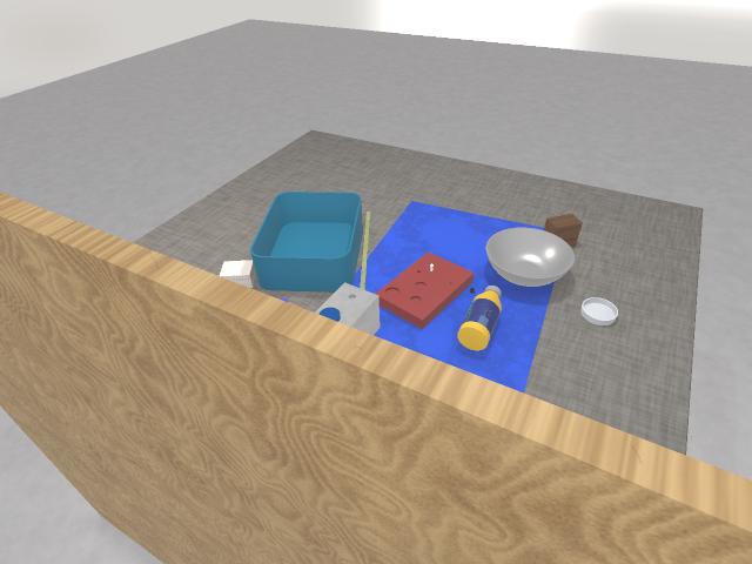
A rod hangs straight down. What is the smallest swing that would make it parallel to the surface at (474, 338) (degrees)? 0°
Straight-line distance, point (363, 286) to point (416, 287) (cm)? 10.7 centimetres
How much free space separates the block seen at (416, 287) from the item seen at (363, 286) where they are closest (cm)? 3.4 centimetres
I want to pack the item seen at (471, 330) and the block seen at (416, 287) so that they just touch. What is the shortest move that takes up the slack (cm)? 4.4 centimetres
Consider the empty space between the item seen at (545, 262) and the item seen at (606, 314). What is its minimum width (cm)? 5.9 centimetres
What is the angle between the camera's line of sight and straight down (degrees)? 50°
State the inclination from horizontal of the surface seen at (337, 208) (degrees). 90°
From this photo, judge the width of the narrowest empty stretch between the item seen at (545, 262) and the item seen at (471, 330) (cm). 3.6 centimetres
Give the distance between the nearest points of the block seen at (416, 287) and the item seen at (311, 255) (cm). 6.8 centimetres
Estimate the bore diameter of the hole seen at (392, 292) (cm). 2.9 centimetres
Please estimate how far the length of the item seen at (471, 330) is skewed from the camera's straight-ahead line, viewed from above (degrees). 28°
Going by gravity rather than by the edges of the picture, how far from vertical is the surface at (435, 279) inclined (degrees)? 90°
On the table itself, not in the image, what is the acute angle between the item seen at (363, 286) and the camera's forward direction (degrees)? 3°
